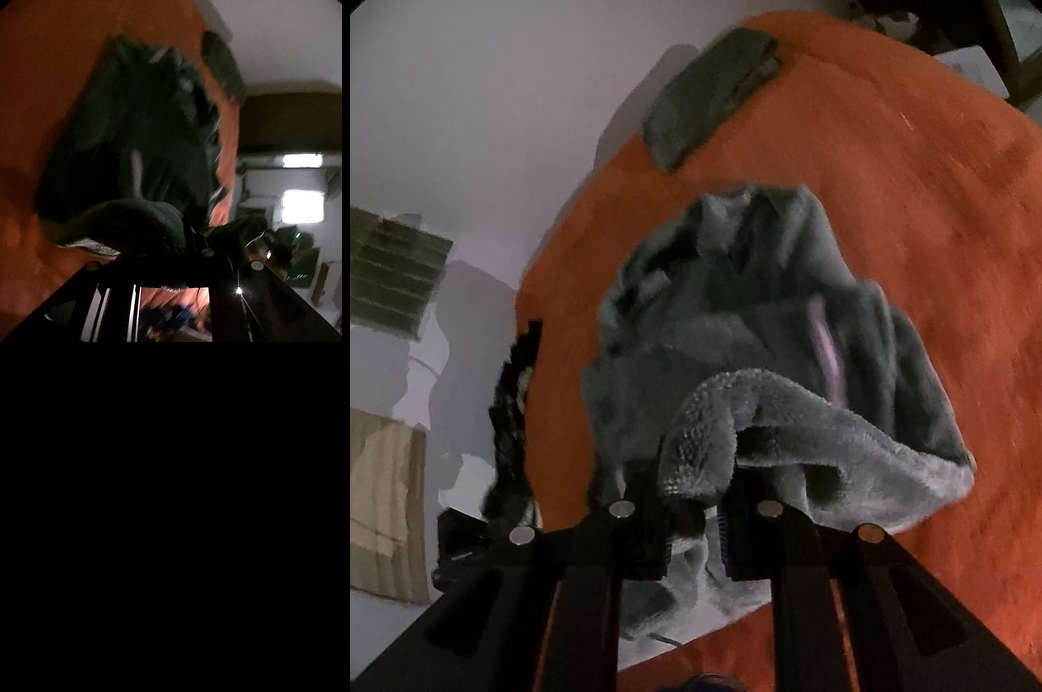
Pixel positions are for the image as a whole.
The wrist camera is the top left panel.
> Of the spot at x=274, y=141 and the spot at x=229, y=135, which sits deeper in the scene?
The spot at x=274, y=141
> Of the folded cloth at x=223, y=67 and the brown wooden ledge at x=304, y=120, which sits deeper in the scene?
The brown wooden ledge
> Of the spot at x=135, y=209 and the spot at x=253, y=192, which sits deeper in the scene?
The spot at x=253, y=192
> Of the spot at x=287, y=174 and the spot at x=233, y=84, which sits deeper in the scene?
The spot at x=287, y=174
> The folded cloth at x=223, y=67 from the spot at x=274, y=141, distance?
81.7 cm
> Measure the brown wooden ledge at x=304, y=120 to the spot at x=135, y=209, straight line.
147.7 cm
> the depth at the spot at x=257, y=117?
123.1 cm
